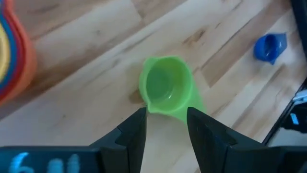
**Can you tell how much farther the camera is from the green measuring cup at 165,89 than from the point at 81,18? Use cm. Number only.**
4.3

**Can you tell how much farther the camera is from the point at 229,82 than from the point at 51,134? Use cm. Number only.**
11.6

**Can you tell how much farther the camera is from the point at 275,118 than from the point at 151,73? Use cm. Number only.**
15.2

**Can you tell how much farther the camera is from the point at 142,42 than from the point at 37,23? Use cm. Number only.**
4.8

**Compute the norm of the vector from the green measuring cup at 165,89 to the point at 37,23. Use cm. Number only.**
15.3

